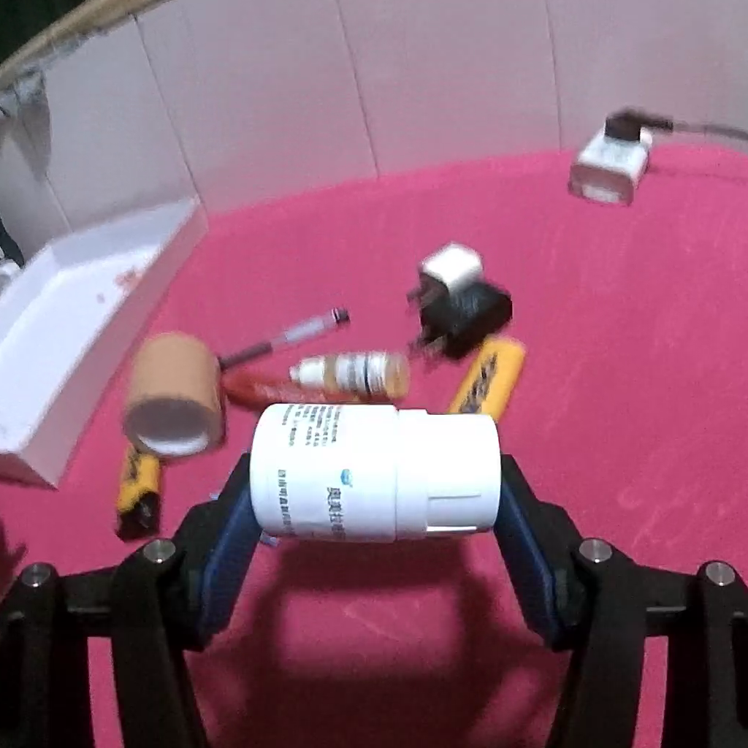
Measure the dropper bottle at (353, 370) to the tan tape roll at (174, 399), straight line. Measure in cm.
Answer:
8.8
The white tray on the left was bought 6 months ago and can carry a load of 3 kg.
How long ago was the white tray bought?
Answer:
The white tray was bought 6 months ago.
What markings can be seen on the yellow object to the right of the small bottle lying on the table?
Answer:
It has dark, bold lettering or markings along its yellow surface.
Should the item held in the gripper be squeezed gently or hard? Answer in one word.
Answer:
Gently
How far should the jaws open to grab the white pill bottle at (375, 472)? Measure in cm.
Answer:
3.3
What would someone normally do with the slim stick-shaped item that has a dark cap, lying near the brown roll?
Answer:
It looks like a pen, which is normally used for writing.
